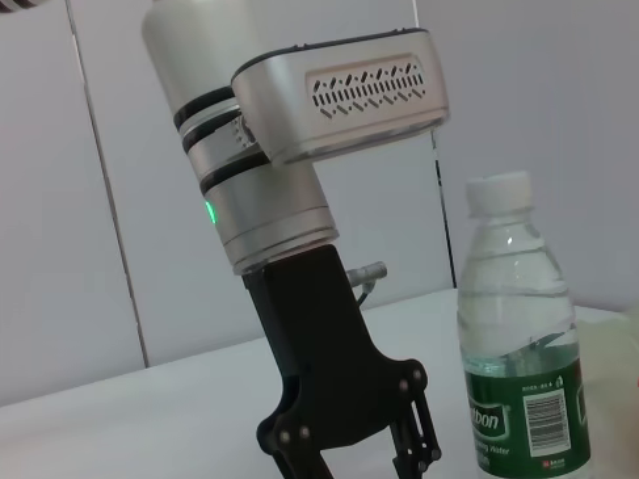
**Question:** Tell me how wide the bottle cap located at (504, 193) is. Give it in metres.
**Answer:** Approx. 0.018 metres.

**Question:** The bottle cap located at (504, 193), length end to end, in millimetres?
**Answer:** Approx. 31 millimetres.

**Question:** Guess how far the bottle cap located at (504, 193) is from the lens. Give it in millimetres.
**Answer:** Approx. 382 millimetres.

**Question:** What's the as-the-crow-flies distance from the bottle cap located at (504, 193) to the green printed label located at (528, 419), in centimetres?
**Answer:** Approx. 11.0 centimetres.

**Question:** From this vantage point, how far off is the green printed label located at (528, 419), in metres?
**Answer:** Approx. 0.386 metres.

